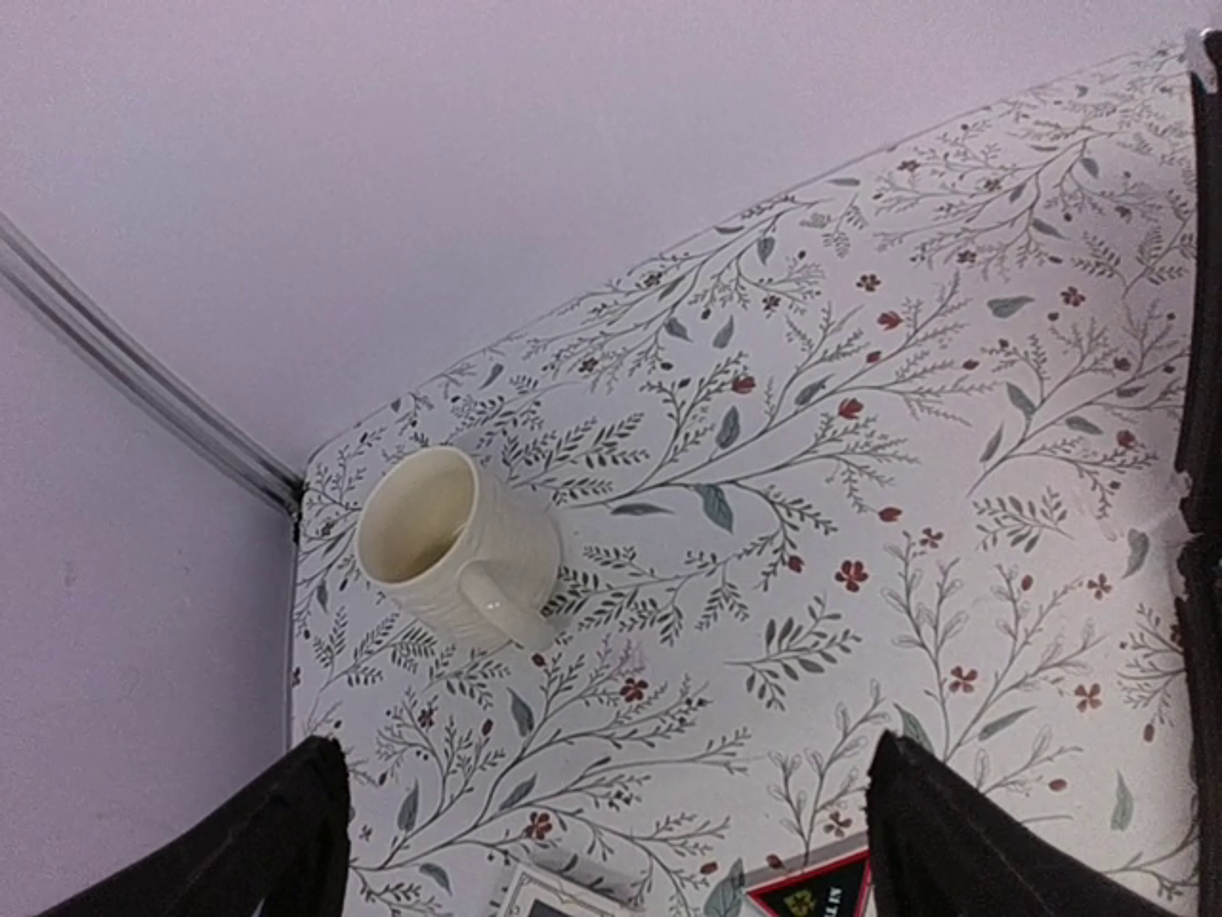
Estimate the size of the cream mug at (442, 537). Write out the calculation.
True size ≈ 12.4 cm
Edges: (376, 486), (539, 612)
Size in pixels = √((539 − 376)² + (612 − 486)²) = 206 px
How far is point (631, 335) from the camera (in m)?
0.48
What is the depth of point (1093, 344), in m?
0.31
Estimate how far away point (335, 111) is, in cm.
38.3
